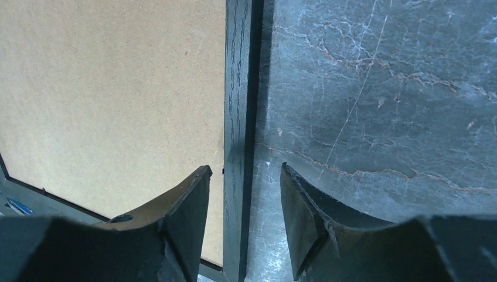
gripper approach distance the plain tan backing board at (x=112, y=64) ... 7.4 cm
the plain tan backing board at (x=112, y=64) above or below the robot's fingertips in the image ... above
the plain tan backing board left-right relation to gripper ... left
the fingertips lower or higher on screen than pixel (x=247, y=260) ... higher
